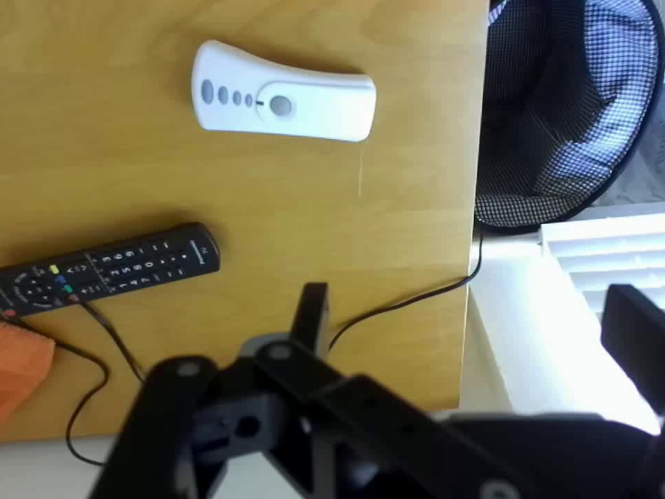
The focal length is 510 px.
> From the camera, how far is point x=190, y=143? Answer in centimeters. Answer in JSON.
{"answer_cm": 42.2}
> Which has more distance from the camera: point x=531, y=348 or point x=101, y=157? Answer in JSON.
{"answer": "point x=531, y=348"}
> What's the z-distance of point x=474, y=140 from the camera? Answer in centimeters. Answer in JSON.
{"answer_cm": 41.7}
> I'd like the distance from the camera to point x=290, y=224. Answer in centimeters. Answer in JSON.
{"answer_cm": 46.3}
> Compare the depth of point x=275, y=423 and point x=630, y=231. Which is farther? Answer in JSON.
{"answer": "point x=630, y=231"}
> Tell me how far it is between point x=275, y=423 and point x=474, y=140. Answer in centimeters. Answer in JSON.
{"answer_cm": 35.2}
